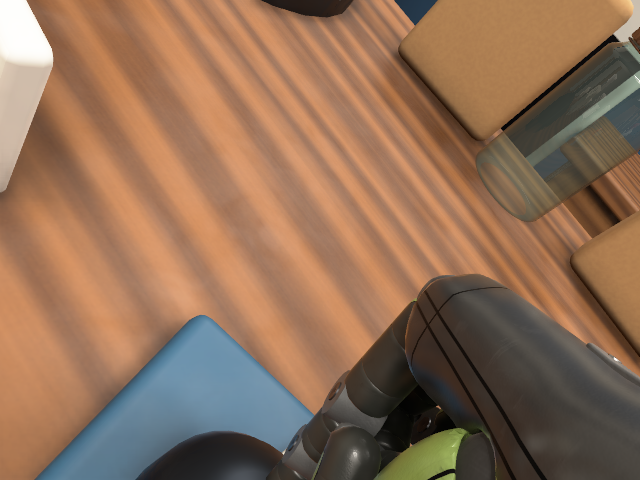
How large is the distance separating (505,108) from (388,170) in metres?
0.236

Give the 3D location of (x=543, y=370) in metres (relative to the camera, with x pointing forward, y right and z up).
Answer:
(0.093, 0.039, -0.023)

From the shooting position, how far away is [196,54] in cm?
41.2

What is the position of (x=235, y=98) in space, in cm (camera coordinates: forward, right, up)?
(41.1, -6.6, 11.0)

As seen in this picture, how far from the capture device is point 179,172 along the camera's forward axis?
1.079 ft

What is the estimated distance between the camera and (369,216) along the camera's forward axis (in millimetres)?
434

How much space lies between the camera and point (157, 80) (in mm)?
366

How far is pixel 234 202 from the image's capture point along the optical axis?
1.129 feet

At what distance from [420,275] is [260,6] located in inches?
12.34

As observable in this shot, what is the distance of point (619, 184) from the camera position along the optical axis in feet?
3.959

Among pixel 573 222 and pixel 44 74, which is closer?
pixel 44 74

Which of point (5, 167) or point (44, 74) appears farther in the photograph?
point (5, 167)

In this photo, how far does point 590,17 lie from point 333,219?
1.298ft

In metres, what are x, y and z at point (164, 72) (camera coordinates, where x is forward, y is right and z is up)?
(0.375, -0.111, 0.119)

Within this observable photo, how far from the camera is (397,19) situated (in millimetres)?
778

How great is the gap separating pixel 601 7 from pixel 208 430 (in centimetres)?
58.2

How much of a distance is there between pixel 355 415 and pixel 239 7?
44.6 centimetres

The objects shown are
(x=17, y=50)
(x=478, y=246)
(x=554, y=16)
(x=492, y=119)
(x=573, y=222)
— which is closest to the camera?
(x=17, y=50)

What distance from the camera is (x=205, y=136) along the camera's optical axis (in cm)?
36.4

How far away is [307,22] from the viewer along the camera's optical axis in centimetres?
57.5

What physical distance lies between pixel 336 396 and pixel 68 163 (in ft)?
0.677

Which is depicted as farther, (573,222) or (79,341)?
(573,222)

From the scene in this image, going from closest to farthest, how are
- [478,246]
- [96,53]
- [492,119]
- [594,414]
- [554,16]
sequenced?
1. [594,414]
2. [96,53]
3. [478,246]
4. [554,16]
5. [492,119]
